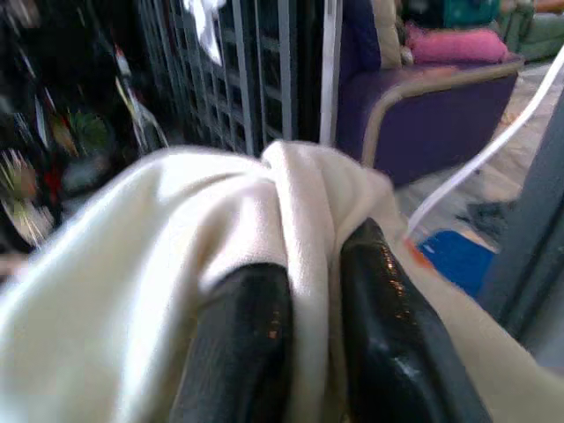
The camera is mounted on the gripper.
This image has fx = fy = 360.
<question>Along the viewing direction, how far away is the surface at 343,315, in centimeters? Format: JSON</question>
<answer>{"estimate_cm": 7}</answer>
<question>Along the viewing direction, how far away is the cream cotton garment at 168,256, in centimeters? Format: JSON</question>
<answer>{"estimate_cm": 8}</answer>
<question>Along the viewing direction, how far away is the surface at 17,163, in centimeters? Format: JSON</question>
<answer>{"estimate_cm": 110}</answer>
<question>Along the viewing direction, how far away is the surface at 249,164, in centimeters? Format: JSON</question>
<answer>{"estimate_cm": 10}</answer>
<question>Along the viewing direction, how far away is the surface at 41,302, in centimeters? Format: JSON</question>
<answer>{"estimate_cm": 8}</answer>
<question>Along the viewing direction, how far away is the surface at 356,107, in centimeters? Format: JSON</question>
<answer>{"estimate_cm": 96}</answer>
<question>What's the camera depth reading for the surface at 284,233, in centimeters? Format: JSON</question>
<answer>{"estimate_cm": 7}</answer>
